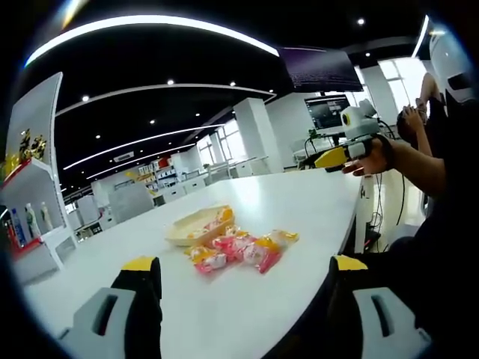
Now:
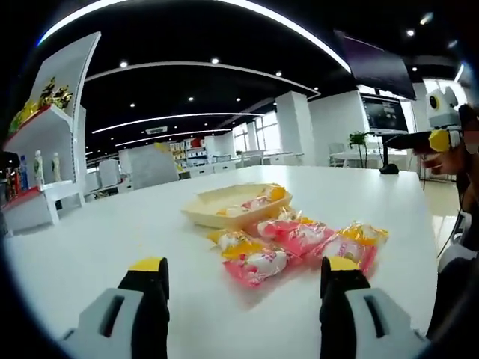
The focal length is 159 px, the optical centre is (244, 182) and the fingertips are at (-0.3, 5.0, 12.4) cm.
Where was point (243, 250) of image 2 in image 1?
[203, 256]
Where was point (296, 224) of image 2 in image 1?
[232, 238]
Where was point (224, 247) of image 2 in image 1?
[193, 257]
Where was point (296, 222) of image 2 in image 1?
[233, 236]
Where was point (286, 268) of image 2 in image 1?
[227, 263]
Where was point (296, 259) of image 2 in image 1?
[231, 258]
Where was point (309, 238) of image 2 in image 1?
[238, 245]
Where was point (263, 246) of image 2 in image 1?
[214, 252]
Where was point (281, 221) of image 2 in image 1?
[224, 237]
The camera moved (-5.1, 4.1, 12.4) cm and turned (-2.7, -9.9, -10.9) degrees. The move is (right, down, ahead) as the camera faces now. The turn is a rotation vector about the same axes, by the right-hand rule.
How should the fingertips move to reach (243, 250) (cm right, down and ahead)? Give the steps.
Match in image 1: (203, 256)
Lens distortion: too large to triangulate
Depth by eye ≈ 15.0 cm
Right of the camera ≈ -0.2 cm
Down from the camera ≈ 6.9 cm
From the fingertips = (right, down, depth) - fingertips = (-0.2, 6.9, 15.0) - (-0.3, 5.0, 12.4) = (0.1, 1.9, 2.6) cm
Is that point where the fingertips would close? no
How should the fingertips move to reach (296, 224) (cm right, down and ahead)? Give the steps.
Match in image 1: (232, 238)
Lens distortion: too large to triangulate
Depth by eye ≈ 17.8 cm
Right of the camera ≈ 6.1 cm
Down from the camera ≈ 5.0 cm
From the fingertips = (right, down, depth) - fingertips = (6.1, 5.0, 17.8) - (-0.3, 5.0, 12.4) = (6.4, 0.0, 5.4) cm
Is that point where the fingertips would close? no
